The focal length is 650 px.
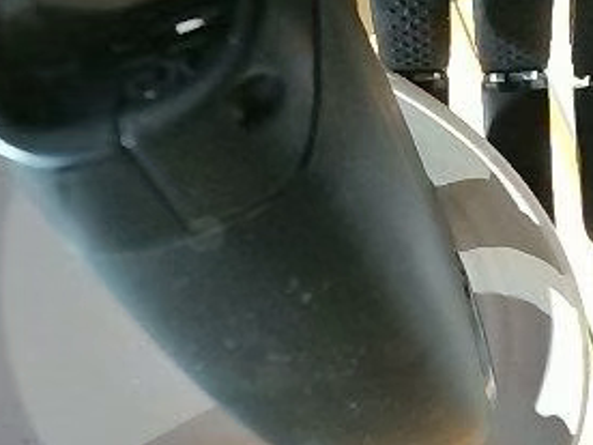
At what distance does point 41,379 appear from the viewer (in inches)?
6.08

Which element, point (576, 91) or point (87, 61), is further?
point (576, 91)

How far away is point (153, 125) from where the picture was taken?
0.053m

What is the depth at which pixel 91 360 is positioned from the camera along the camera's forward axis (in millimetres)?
152

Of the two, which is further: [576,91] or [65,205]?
[576,91]

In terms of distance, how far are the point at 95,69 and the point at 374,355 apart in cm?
4.0

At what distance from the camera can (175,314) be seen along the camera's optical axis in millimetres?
67

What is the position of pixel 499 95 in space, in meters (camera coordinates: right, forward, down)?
(0.046, 0.140, -0.029)

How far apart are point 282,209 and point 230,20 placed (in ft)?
0.053

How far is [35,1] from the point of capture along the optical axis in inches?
2.28

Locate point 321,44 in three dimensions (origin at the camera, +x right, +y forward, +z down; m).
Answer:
(0.002, 0.056, -0.015)

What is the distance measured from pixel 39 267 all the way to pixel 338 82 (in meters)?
0.105

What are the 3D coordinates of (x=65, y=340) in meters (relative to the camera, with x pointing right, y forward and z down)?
(-0.046, 0.151, 0.024)

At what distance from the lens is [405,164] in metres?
0.068

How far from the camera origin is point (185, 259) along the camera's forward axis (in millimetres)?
61

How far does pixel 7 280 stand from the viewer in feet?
0.479

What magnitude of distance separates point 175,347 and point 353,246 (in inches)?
0.85

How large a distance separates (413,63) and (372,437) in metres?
0.087

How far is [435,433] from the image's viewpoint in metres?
0.086
